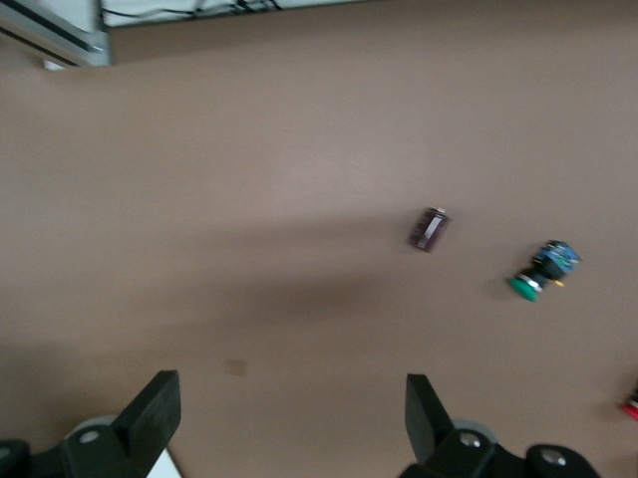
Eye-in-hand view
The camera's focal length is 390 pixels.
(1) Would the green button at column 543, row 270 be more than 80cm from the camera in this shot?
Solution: no
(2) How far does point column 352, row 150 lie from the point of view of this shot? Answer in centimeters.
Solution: About 49cm.
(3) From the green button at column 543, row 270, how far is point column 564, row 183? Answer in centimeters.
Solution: ~11cm
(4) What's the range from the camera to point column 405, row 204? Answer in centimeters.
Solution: About 49cm.
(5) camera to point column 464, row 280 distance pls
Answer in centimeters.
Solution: Roughly 50cm from the viewpoint.
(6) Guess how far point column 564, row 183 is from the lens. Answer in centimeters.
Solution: About 48cm.
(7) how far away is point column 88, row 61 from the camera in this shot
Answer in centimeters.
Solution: The camera is 48cm from point column 88, row 61.
